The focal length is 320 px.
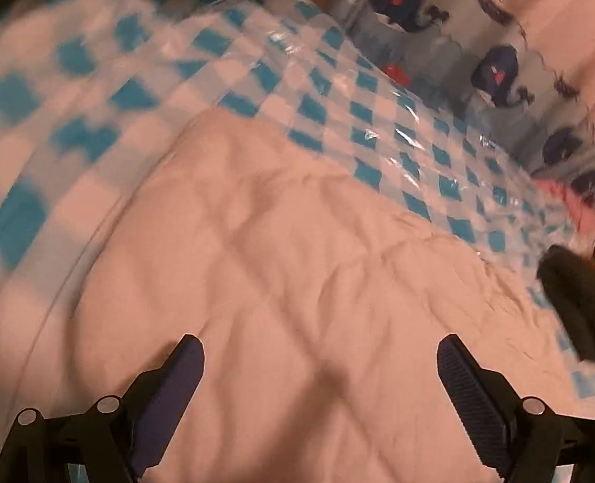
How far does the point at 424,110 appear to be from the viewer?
743 millimetres

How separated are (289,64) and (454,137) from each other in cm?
48.5

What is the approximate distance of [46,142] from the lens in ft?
0.640

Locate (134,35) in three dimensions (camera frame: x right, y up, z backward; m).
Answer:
(-0.230, 0.286, -0.343)

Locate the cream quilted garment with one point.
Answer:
(299,276)

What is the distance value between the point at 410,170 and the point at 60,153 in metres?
0.567

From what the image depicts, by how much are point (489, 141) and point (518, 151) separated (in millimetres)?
294

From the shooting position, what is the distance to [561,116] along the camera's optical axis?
860 mm

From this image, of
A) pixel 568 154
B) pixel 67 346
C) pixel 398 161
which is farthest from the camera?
pixel 568 154

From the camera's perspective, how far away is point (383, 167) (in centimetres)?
54.4

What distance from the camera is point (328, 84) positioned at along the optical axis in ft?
1.984

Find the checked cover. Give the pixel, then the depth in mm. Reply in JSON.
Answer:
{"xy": [74, 140], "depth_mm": 214}

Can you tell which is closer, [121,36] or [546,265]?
[121,36]

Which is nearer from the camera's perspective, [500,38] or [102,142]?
[102,142]

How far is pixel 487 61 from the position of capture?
79.6 centimetres

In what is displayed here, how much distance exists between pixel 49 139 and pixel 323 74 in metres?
0.546

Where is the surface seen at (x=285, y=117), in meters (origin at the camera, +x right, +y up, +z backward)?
(-0.021, 0.191, -0.476)

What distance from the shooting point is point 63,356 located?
0.128m

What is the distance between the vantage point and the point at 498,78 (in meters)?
0.818
